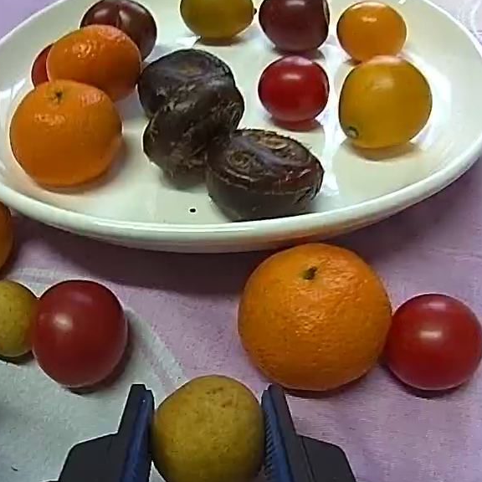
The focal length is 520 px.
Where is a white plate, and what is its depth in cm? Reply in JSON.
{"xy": [137, 197], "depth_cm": 19.9}
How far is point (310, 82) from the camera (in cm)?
20.4
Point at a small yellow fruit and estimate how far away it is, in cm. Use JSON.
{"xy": [207, 434], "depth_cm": 10.6}
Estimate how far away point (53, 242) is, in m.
0.199
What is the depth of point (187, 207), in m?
0.192
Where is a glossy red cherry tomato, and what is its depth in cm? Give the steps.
Pixel: (295, 87)
Edge pixels: (258, 82), (327, 98)
Size in the image = √((327 − 258)² + (98 − 82)²) = 71 px
Actual size ≈ 3.0 cm
Depth = focal length × actual size ÷ size in the image = 520 × 3.0 ÷ 71 = 22.0 cm
